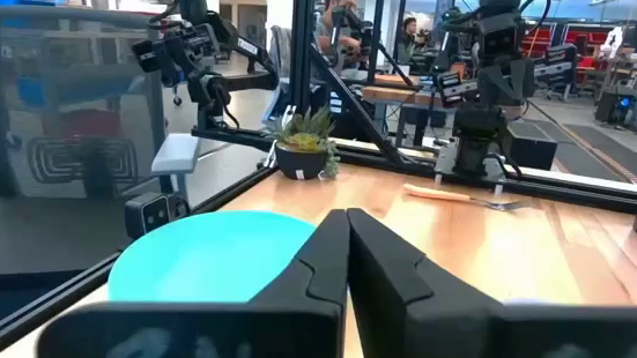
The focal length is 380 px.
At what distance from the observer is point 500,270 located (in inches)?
17.75

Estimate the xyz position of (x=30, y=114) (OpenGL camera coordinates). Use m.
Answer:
(-0.812, 0.181, -1.020)

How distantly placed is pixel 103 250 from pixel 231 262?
0.590 m

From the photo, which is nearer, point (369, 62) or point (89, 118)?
point (89, 118)

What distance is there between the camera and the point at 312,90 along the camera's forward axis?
0.776m

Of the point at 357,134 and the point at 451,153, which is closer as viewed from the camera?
the point at 451,153

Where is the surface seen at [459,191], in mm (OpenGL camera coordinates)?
(255, -22, -687)

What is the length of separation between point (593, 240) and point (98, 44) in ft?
3.891

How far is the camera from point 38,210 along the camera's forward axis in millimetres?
1001

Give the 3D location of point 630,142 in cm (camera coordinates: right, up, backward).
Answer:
(341.5, 40.0, -416.6)

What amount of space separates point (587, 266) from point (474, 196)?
0.714ft

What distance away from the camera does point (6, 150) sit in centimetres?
103.5

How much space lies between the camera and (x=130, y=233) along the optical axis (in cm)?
43.7

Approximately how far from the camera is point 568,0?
4324 millimetres

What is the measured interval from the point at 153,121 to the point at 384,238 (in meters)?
1.111

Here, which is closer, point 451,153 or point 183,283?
point 183,283

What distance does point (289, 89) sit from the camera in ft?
2.551

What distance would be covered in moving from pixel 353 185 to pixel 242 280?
0.332 meters

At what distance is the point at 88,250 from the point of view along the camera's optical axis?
84.8cm

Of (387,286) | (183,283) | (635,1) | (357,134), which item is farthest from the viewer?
(635,1)

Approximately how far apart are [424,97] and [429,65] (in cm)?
64.2

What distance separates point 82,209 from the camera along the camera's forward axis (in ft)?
3.372

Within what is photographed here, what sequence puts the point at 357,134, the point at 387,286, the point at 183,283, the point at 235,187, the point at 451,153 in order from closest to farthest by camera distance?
1. the point at 387,286
2. the point at 183,283
3. the point at 235,187
4. the point at 451,153
5. the point at 357,134
